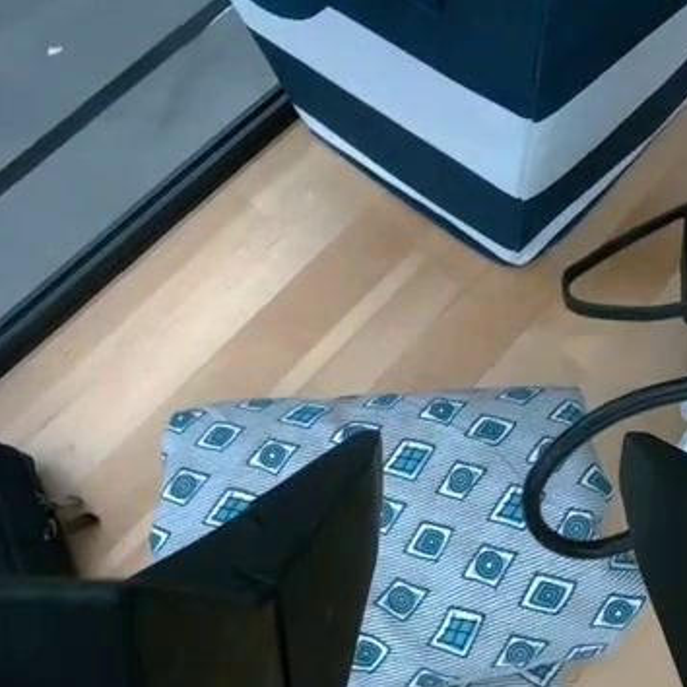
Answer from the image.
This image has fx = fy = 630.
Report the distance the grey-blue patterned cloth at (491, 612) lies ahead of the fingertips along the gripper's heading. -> 0.119 metres
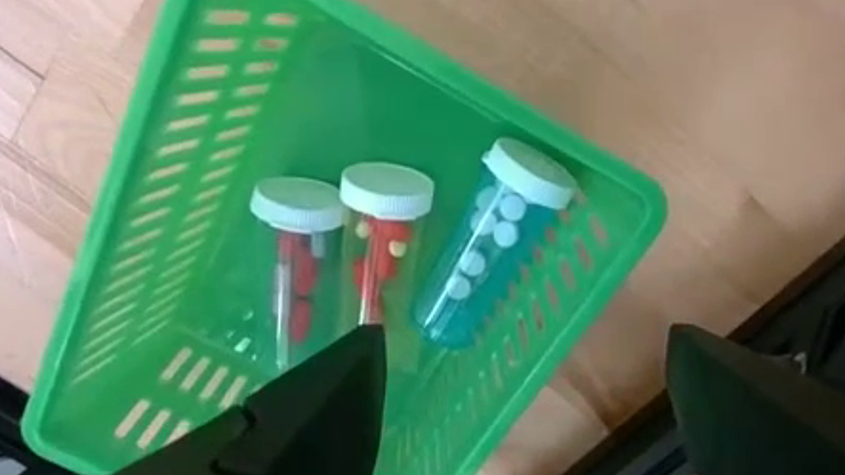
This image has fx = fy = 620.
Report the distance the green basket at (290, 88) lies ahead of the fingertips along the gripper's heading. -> 0.092 metres
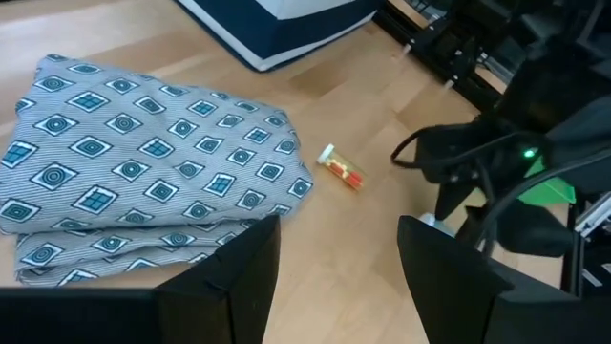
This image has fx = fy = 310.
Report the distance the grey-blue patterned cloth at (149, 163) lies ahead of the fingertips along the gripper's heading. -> 0.127 metres
